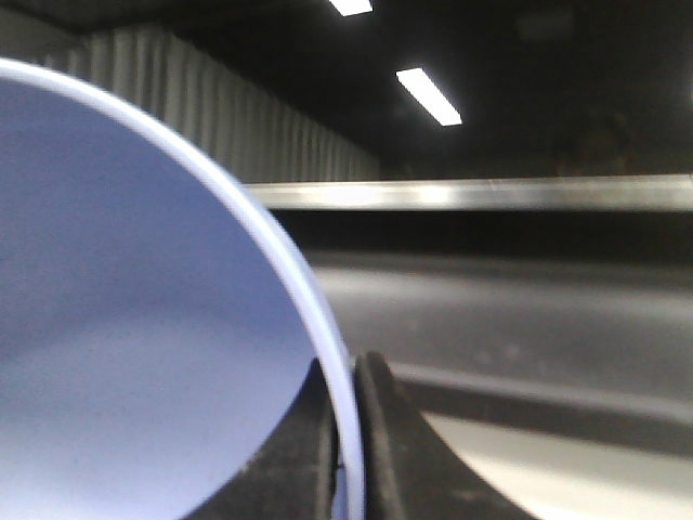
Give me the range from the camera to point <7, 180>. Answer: around 5.1 inches
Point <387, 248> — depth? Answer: around 15.0 inches
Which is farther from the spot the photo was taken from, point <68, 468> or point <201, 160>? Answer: point <68, 468>
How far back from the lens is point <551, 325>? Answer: around 12.3 inches
